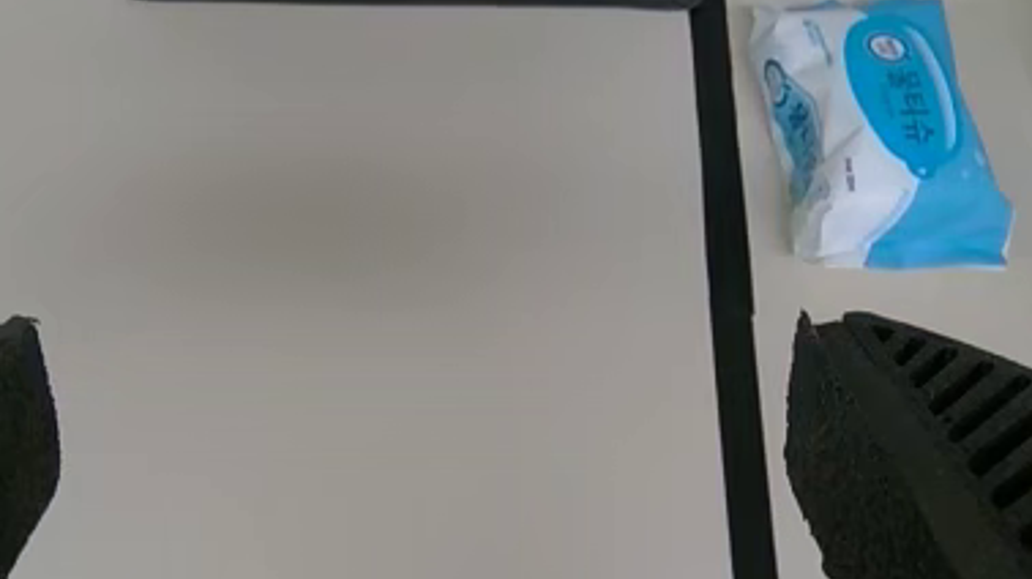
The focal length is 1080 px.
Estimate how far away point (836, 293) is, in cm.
47.4
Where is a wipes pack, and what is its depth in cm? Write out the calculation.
Location: (883, 154)
Opposite edges: (854, 7), (911, 266)
Span in the image = √((911 − 854)² + (266 − 7)²) = 265 px
Physical span ≈ 11.7 cm
Depth = focal length × physical span / span in the image = 1080 × 11.7 / 265 = 47.7 cm
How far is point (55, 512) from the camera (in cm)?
42.8
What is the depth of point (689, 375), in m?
0.457
